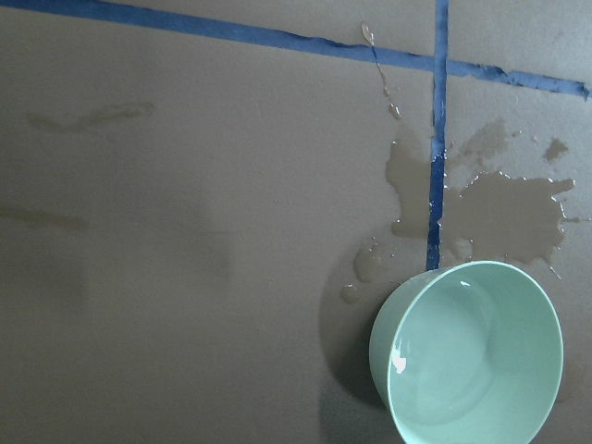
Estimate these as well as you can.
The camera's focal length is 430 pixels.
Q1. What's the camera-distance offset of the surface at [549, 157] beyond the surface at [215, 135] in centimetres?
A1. 7cm

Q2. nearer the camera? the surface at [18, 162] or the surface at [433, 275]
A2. the surface at [18, 162]

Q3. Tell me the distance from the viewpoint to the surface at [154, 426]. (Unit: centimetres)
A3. 23cm

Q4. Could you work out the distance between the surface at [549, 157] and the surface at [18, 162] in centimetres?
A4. 33cm

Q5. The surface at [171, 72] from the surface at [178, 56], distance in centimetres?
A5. 1cm

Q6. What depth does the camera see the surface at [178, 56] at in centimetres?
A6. 23cm

